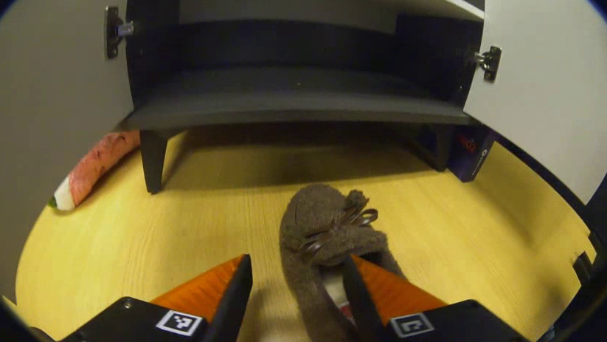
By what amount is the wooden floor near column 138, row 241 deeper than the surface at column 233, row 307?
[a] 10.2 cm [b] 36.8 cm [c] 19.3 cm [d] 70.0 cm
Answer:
a
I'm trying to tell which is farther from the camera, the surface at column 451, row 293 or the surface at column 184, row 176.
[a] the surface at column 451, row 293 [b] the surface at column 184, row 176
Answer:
b
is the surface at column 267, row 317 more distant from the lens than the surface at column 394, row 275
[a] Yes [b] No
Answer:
a
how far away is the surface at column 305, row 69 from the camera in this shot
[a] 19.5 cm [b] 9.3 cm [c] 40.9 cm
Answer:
c
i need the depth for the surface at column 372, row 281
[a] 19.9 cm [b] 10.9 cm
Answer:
b
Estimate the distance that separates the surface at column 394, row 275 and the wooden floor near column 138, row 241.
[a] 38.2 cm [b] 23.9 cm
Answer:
b
